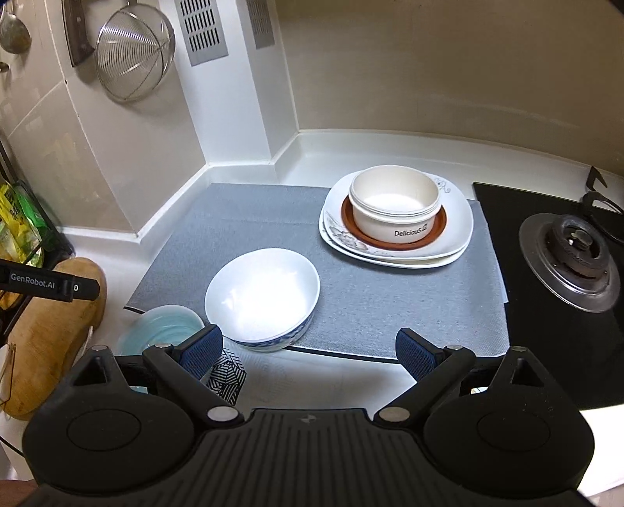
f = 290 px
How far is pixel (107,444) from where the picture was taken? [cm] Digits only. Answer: 3.9
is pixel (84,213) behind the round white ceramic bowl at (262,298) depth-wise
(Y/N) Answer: Y.
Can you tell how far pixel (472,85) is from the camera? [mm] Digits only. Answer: 399
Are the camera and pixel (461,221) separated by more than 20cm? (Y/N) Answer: Y.
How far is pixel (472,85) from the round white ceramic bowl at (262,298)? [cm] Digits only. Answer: 51.4
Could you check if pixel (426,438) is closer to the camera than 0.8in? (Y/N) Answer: N.
